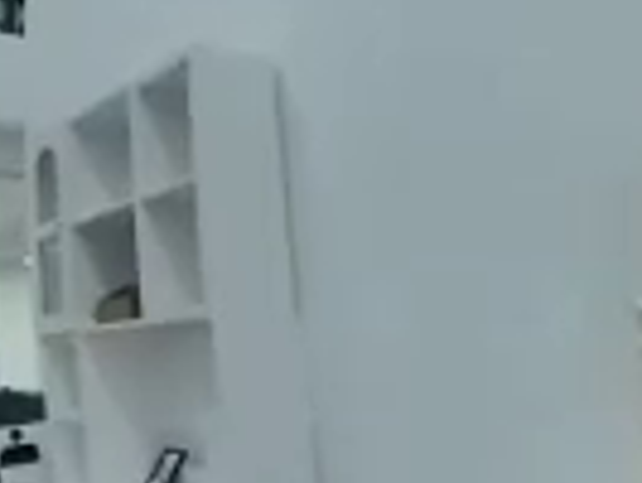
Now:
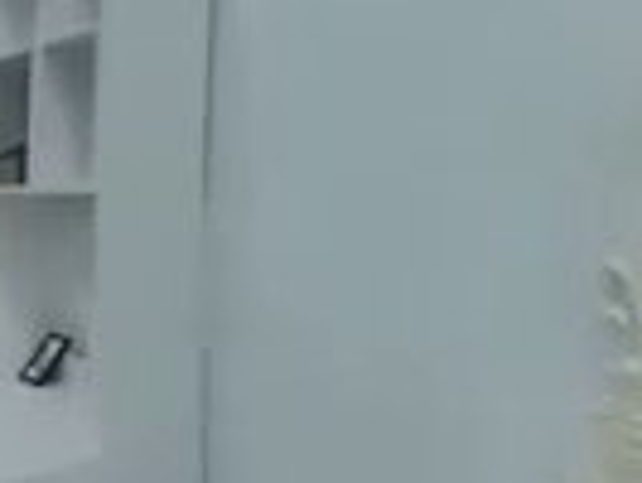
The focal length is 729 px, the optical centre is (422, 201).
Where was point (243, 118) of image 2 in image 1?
[323, 238]
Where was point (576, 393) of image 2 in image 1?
[630, 414]
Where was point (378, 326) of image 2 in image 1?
[463, 390]
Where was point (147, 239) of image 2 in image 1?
[256, 349]
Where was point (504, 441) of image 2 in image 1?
[580, 465]
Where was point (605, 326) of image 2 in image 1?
out of view
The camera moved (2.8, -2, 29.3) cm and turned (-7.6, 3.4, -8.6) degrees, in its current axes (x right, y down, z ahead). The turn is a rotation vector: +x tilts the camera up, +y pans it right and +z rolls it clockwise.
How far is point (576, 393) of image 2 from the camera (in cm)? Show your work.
Match in image 1: (630, 414)
Lens distortion: too large to triangulate
Depth by eye ≈ 100.1 cm
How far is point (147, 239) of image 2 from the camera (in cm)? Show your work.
Match in image 1: (256, 349)
Lens distortion: too large to triangulate
Depth by eye ≈ 147.4 cm
